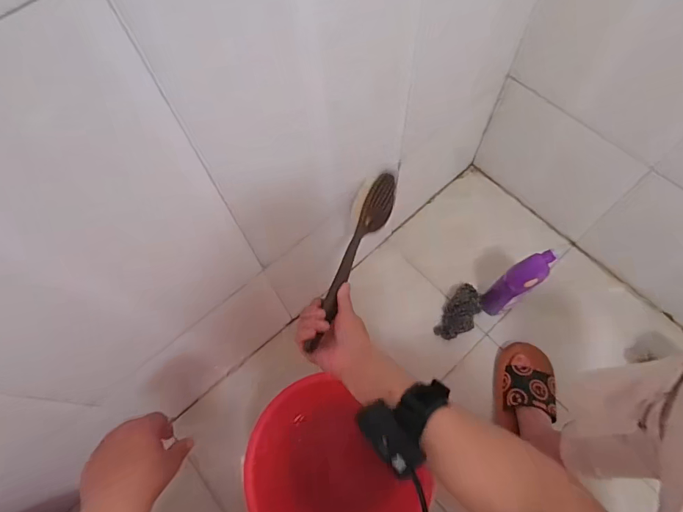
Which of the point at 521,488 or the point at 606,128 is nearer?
the point at 521,488

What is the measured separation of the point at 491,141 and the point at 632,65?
1.050ft

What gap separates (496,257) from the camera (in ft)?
3.03

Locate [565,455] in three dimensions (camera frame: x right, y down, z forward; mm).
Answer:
(331, 294, 608)

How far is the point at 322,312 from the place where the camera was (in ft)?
1.68

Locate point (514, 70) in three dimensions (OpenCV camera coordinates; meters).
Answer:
(0.326, -0.351, 0.777)

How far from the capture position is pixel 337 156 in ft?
1.91

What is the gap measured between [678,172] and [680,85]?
14.0 cm

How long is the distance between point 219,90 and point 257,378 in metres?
0.59

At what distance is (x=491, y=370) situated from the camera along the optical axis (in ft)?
2.69

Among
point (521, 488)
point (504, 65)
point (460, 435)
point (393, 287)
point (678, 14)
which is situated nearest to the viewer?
point (521, 488)

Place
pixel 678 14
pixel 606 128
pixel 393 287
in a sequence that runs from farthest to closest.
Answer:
pixel 393 287
pixel 606 128
pixel 678 14

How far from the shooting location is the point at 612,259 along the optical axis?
848 mm

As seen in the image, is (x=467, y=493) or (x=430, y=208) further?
(x=430, y=208)

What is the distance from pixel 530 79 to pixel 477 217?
313mm

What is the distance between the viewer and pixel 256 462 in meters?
0.59

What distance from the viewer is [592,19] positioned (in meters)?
0.63

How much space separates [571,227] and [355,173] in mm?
551

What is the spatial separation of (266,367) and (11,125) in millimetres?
603

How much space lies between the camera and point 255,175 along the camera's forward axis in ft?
1.59

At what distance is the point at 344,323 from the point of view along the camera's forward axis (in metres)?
0.52

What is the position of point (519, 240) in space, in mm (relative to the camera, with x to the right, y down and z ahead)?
(402, -36, 930)

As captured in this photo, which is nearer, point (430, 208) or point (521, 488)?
point (521, 488)
